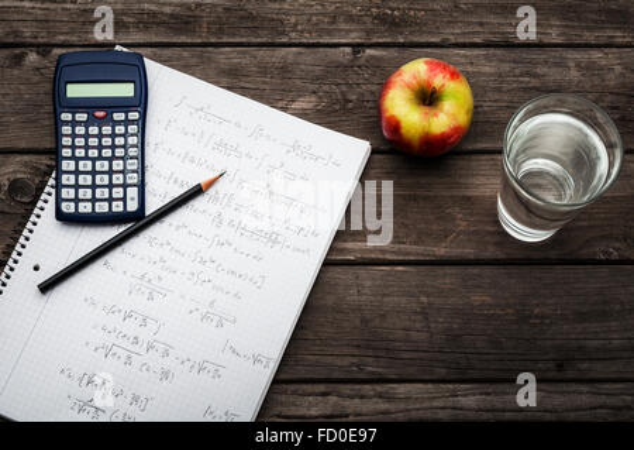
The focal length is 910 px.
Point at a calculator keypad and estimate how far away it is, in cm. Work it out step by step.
Position in the image: (99, 162)
Opposite edges: (97, 215), (102, 112)
Size in pixels = √((102 − 97)² + (215 − 112)²) = 103 px
True size ≈ 8.0 cm
Depth = focal length × true size / size in pixels = 910 × 8.0 / 103 = 70.7 cm
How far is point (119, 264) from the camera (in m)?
0.697
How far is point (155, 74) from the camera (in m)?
0.727
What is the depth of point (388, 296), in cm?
70.1
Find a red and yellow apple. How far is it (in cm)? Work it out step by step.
Position in the image: (426, 107)
Opposite edges: (409, 153), (443, 61)
Size in pixels = √((443 − 409)² + (153 − 61)²) = 98 px
True size ≈ 7.5 cm
Depth = focal length × true size / size in pixels = 910 × 7.5 / 98 = 69.6 cm
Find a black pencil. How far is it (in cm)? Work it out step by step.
Position in the image: (126, 234)
Opposite edges: (40, 289), (223, 172)
Size in pixels = √((223 − 40)² + (289 − 172)²) = 217 px
True size ≈ 16.5 cm
Depth = focal length × true size / size in pixels = 910 × 16.5 / 217 = 69.2 cm
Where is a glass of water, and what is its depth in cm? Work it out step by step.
Position in the image: (555, 164)
Opposite edges: (514, 236), (591, 102)
Size in pixels = √((591 − 514)² + (236 − 102)²) = 155 px
True size ≈ 11.7 cm
Depth = focal length × true size / size in pixels = 910 × 11.7 / 155 = 68.7 cm
